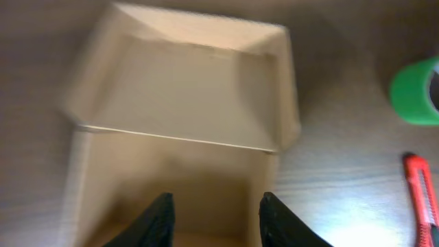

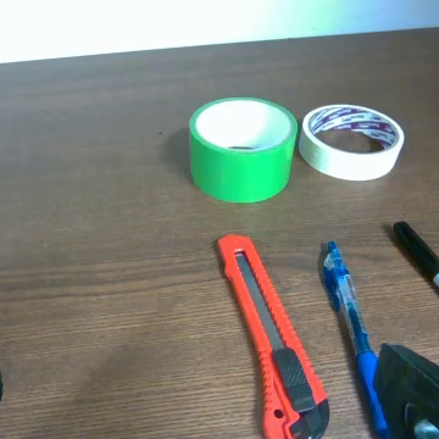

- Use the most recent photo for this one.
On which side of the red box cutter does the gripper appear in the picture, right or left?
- left
